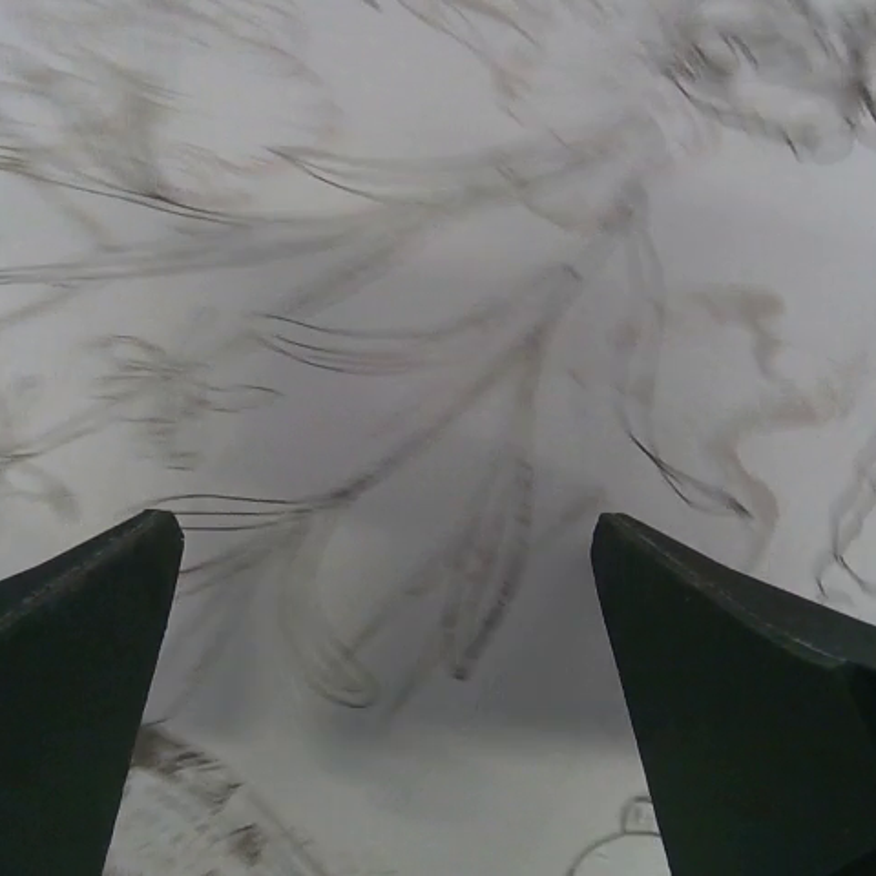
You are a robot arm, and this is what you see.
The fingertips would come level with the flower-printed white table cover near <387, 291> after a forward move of 6 centimetres.
